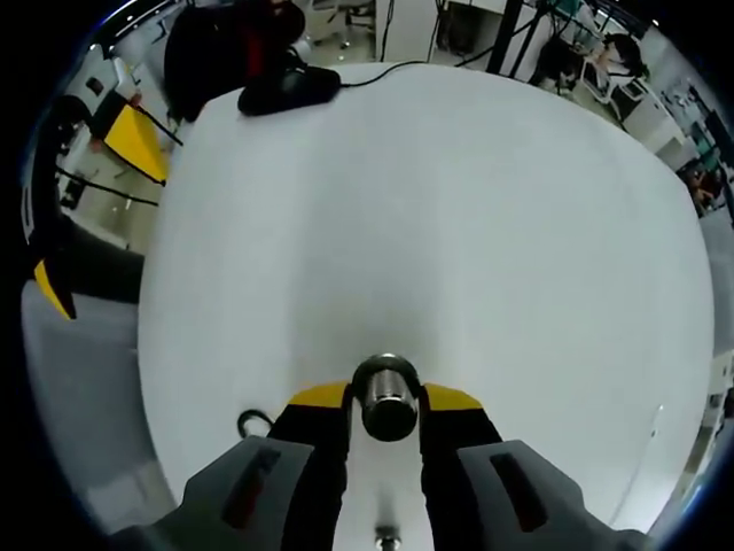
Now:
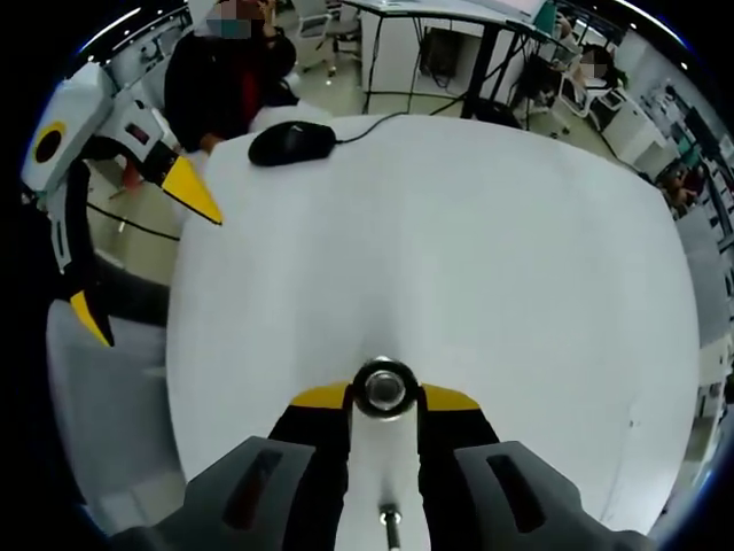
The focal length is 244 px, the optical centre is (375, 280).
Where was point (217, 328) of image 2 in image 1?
[190, 302]
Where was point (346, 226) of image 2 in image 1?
[350, 175]
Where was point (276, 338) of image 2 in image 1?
[255, 314]
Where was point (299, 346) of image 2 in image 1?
[283, 325]
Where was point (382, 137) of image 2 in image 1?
[396, 83]
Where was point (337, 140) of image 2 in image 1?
[343, 84]
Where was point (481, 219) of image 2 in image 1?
[516, 178]
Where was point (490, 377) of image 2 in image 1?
[524, 374]
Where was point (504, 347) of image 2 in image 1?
[542, 337]
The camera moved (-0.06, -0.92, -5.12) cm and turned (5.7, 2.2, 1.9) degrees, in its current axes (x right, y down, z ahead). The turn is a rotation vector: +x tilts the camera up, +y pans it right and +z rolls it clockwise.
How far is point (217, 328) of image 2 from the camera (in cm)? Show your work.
Match in image 1: (190, 302)
Lens distortion: too large to triangulate
Estimated depth ~ 19.6 cm
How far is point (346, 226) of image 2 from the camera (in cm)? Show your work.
Match in image 1: (350, 175)
Lens distortion: too large to triangulate
Estimated depth ~ 22.7 cm
